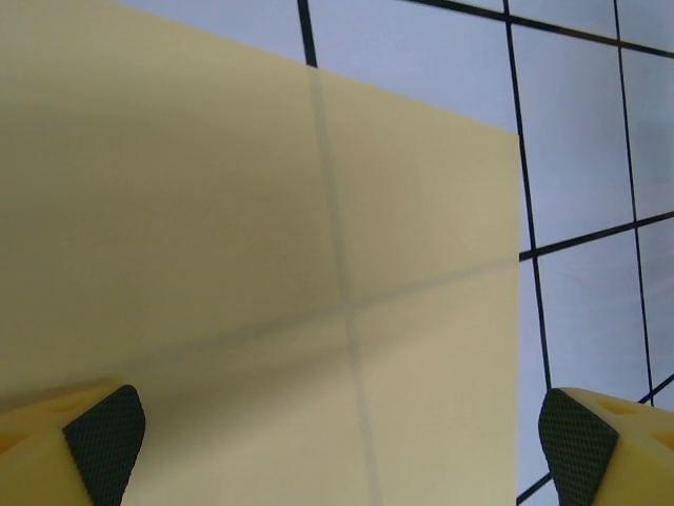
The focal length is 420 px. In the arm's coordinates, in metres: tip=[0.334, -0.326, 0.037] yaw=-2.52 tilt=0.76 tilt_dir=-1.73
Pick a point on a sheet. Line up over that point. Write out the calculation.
Sheet: at (263, 244)
Going straight down, the gripper lands at: (284, 381)
Gap right in the image ≈ -0.008 m
Gap up in the image ≈ 0.039 m
Image right, in the arm's axes = (cos(yaw), sin(yaw)) = (cos(-2.52), sin(-2.52)) = (-0.813, -0.582)
Image up, in the arm's axes = (-sin(yaw), cos(yaw)) = (0.582, -0.813)
Move = gap right × image right + gap up × image up = -0.008 × (-0.813, -0.582) + 0.039 × (0.582, -0.813) = (0.029, -0.027) m
New position = tip + move = (0.334, -0.326) + (0.029, -0.027) = (0.363, -0.353) m
Distance to move = √(0.029² + (-0.027)²) = 0.040 m
Lined up already (within 0.02 m)? 0.040 ≥ 0.02, so no
